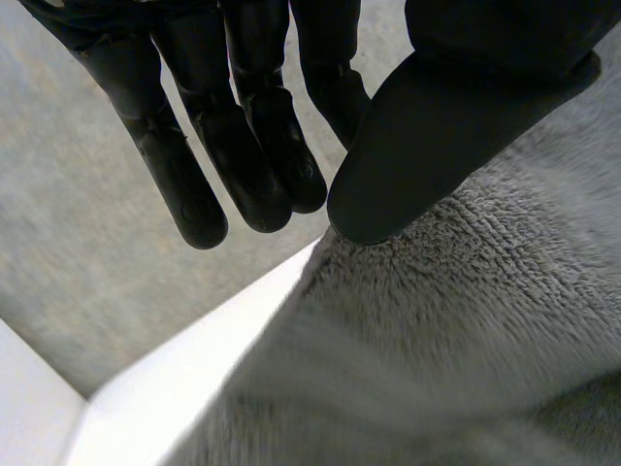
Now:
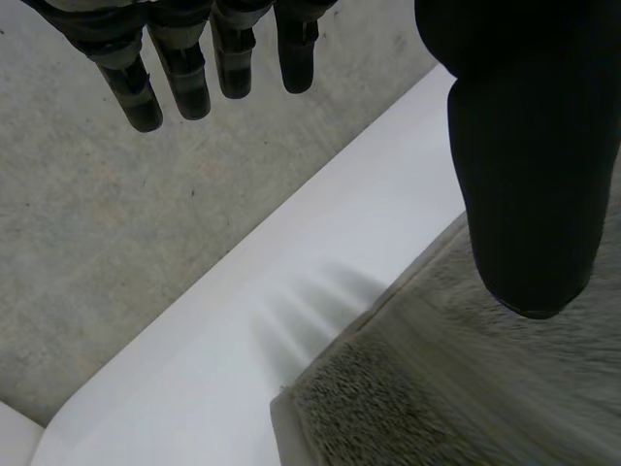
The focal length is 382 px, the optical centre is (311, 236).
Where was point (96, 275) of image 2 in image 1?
[144, 288]
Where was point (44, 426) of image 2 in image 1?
[86, 399]
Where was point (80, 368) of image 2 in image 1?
[119, 359]
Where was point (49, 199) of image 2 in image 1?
[119, 226]
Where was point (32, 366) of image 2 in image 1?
[85, 352]
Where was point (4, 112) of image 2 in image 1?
[100, 158]
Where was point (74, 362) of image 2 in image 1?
[116, 354]
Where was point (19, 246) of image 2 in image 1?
[92, 258]
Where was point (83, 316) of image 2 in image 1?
[129, 318]
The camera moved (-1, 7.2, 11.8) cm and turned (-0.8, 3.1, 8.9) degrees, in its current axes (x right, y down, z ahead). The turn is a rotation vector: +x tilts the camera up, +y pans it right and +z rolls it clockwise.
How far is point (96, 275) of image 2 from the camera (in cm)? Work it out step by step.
In image 1: (144, 288)
Lens distortion: small
Without the rotation = (144, 288) rotated by (0.8, -3.1, -8.9) degrees = (129, 311)
Shift in y = 311 - 275 = 36 px
Pixels from centre = 311 - 236 = 75 px
Depth = (focal length × move down - pixels from centre × move ahead) / shift = (382 × 7.2 - 75 × 11.8) / 36 = (2750.4 - 885) / 36 = 1865.4 / 36 = 51.8 cm
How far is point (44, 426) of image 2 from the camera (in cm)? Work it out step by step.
In image 1: (86, 399)
Lens distortion: small
Without the rotation = (86, 399) rotated by (0.8, -3.1, -8.9) degrees = (88, 433)
Shift in x = 88 - 44 = 44 px
Pixels from centre = 88 - 311 = -223 px
Depth = (focal length × move right - pixels from centre × move ahead) / shift = (382 × (-1) - (-223) × 11.8) / 44 = (-382 - (-2631.4)) / 44 = 2249.4 / 44 = 51.1 cm
